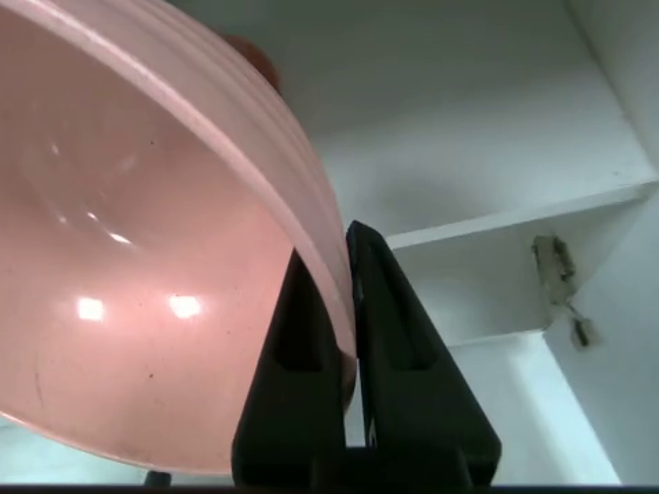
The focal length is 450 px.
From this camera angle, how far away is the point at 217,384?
5.72 inches

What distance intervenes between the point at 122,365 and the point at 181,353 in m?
0.021

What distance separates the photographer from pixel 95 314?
15.2 cm

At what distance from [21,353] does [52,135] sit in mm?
74

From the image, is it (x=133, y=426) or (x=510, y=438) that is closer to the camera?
(x=133, y=426)

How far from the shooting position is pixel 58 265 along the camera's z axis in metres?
0.149

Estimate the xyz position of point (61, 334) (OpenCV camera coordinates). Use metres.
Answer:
(-0.093, 0.030, 0.149)

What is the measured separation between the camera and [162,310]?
15.3 centimetres

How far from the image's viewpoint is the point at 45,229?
146 mm

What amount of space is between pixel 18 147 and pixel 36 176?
1.0cm

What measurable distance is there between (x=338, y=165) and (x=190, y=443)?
166mm

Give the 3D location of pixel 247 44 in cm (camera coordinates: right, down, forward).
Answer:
(-5.9, -14.6, 31.9)

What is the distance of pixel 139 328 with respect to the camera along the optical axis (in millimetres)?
153

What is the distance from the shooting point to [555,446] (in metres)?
0.507

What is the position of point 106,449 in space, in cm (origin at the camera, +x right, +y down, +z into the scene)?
(-7.4, 6.8, 14.4)

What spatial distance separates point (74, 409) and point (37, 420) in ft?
0.038

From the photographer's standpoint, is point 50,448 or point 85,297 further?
point 50,448

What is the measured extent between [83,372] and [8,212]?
0.194 ft

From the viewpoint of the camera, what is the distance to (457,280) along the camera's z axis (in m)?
0.468

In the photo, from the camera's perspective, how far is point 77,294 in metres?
0.151
